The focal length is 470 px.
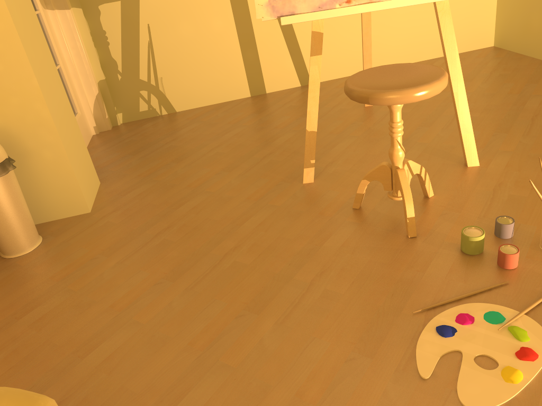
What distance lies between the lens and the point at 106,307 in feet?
5.40

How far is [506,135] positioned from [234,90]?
1.98 meters

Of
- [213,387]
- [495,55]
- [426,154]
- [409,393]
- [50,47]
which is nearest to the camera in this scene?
[409,393]

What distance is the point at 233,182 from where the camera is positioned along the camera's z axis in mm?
2353

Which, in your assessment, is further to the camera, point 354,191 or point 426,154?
point 426,154

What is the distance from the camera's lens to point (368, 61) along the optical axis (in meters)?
2.76

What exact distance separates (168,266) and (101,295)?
262 millimetres

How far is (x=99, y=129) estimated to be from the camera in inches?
135

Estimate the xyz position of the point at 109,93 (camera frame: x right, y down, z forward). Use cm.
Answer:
(-117, -79, 340)

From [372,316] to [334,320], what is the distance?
0.37 feet

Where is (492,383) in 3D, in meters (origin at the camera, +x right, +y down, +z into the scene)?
(0.54, 0.44, 1.15)

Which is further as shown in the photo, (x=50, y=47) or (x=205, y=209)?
(x=50, y=47)

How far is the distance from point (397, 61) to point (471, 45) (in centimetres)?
62

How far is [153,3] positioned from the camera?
3198 millimetres

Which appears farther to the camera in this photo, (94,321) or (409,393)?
(94,321)

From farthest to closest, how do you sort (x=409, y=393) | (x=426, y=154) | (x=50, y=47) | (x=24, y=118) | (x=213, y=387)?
(x=50, y=47) > (x=426, y=154) > (x=24, y=118) > (x=213, y=387) > (x=409, y=393)

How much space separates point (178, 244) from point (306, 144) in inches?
29.0

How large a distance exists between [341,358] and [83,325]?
88cm

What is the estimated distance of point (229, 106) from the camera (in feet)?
11.4

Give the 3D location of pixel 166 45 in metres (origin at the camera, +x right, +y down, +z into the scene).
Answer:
(-0.74, -1.12, 3.34)

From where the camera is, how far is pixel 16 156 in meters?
2.13

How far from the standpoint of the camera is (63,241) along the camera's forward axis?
2.10 meters

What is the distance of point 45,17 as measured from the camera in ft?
9.60
